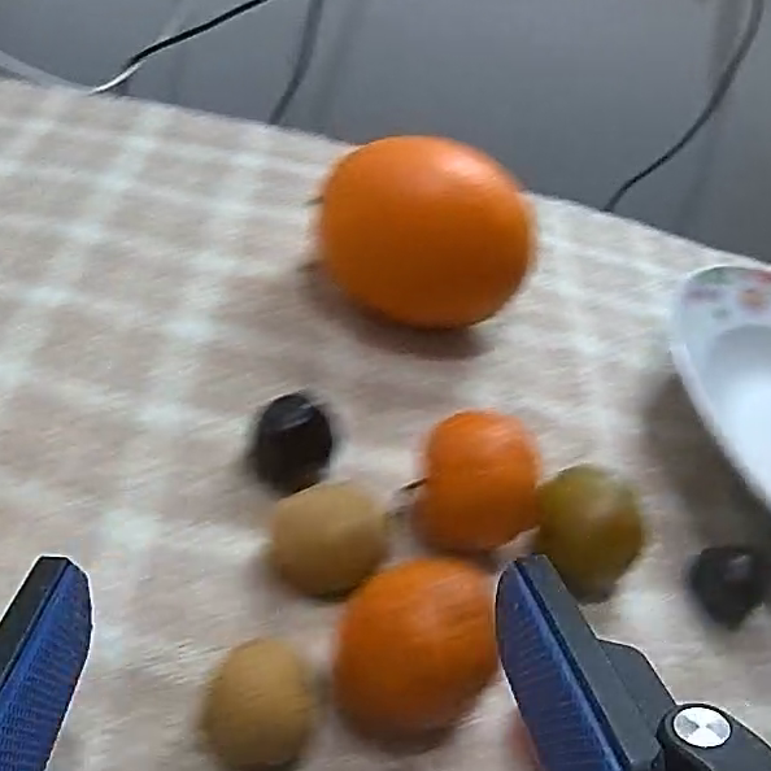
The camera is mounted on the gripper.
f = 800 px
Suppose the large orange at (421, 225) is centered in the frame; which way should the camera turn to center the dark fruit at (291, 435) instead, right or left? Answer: left
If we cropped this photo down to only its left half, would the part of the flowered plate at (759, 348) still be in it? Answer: no
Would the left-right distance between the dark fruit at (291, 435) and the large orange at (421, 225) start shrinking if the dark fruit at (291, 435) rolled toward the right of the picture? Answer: yes
